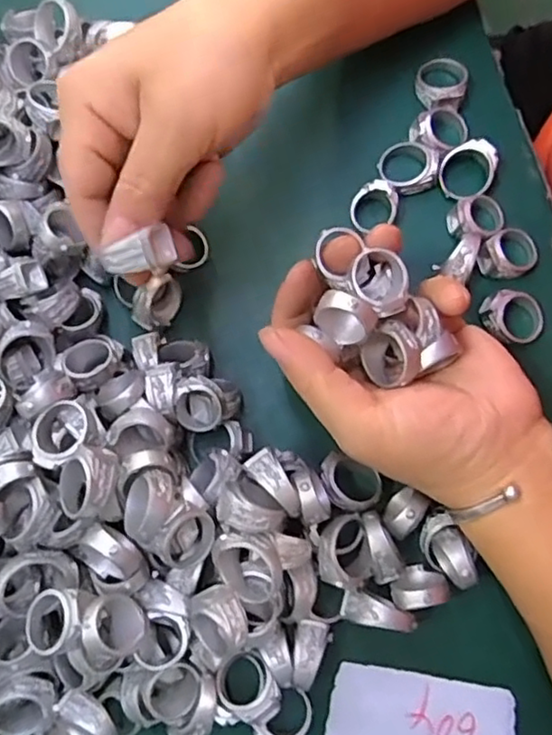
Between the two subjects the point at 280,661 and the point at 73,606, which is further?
the point at 280,661

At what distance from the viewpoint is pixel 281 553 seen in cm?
25.2

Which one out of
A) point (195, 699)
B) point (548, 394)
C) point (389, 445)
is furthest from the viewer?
point (548, 394)

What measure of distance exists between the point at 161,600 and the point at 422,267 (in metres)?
0.19

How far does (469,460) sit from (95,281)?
193 millimetres

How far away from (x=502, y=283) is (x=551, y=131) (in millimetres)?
159

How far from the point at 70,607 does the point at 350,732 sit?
13.2cm

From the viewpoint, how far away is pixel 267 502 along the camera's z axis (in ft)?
0.84

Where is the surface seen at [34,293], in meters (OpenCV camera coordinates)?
(-0.110, -0.034, 0.282)

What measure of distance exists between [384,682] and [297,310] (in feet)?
0.54

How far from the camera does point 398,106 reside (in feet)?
1.08

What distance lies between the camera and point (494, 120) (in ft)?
1.07

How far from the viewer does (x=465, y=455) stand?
0.23 metres

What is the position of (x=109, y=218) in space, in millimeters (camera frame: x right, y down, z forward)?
(-63, -56, 234)

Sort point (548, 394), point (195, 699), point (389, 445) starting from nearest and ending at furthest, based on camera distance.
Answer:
point (389, 445)
point (195, 699)
point (548, 394)

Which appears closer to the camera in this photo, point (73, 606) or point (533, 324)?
point (73, 606)

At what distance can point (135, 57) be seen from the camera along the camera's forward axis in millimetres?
219

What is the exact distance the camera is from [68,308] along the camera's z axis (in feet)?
0.93

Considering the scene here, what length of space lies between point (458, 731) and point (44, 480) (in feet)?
0.67

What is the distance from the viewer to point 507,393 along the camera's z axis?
24.7 cm

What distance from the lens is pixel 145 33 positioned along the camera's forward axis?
222 millimetres

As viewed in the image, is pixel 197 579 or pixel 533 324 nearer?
pixel 197 579

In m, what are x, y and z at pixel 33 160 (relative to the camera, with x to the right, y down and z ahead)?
(-0.116, -0.099, 0.294)
